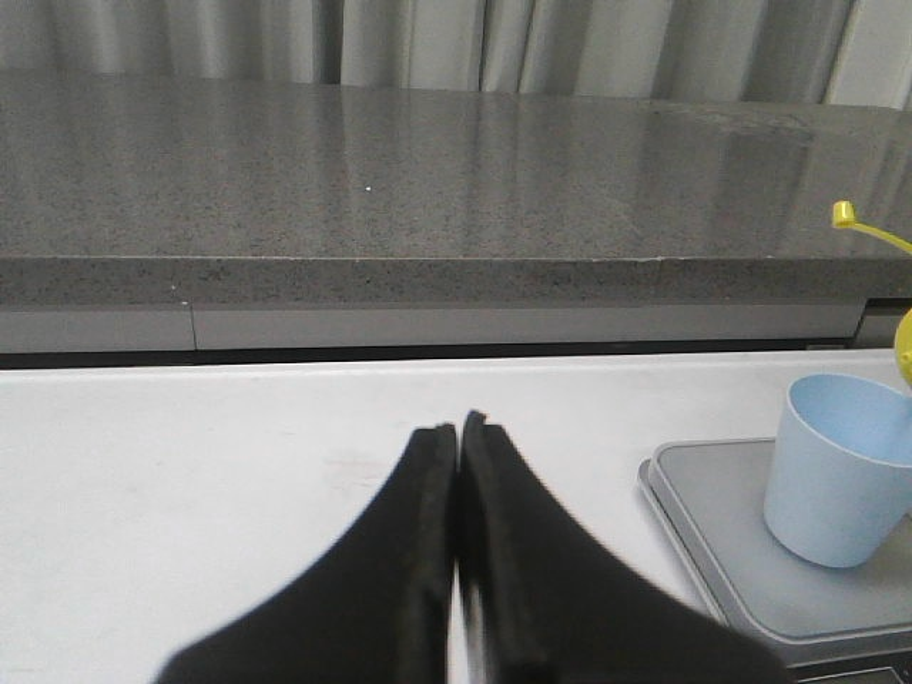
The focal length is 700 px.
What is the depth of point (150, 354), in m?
0.563
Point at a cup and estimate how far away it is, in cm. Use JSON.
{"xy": [841, 473], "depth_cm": 33.8}
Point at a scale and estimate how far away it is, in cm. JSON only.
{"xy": [837, 626], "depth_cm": 34.3}
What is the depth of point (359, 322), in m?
0.572
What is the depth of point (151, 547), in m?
0.403
